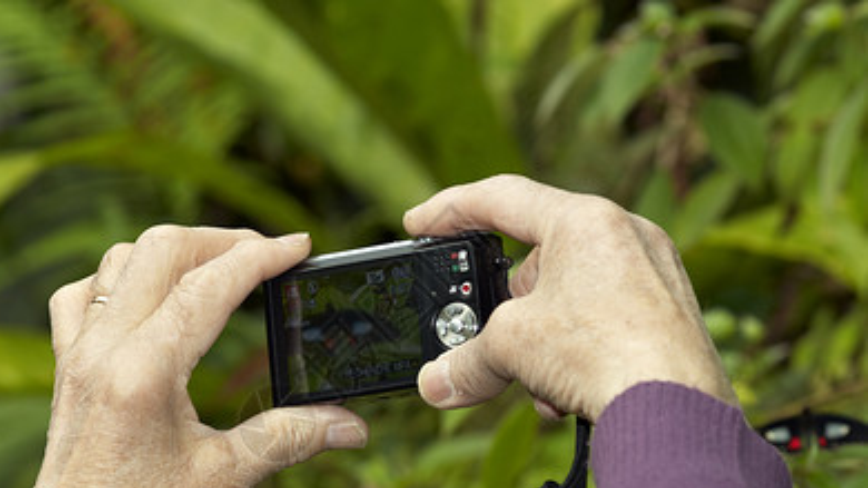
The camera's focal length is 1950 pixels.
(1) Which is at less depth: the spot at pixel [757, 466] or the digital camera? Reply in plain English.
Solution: the spot at pixel [757, 466]
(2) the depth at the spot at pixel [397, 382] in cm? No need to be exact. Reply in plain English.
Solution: 76cm from the camera.
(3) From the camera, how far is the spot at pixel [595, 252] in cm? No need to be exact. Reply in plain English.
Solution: Around 67cm.
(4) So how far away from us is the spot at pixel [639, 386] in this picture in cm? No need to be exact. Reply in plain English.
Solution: 64cm, roughly.
